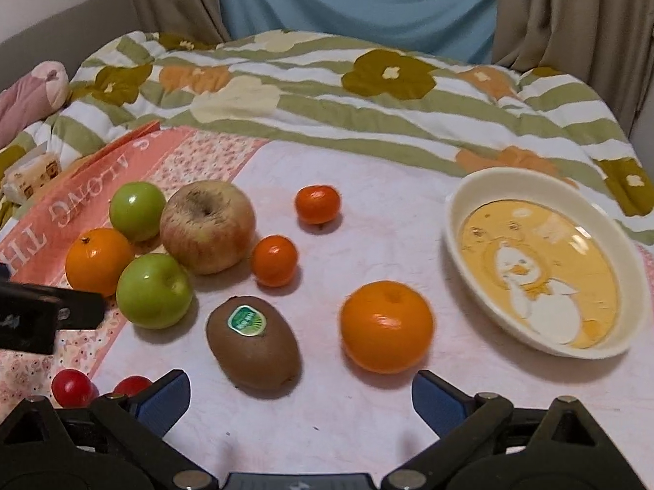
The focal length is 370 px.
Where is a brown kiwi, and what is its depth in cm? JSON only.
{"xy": [256, 349], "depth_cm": 20.5}
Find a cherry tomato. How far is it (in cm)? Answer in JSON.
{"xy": [73, 389], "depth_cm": 20.8}
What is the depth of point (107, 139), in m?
0.837
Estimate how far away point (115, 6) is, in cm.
104.1
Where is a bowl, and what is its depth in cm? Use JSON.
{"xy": [549, 266], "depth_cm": 25.5}
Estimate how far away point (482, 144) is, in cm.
66.6
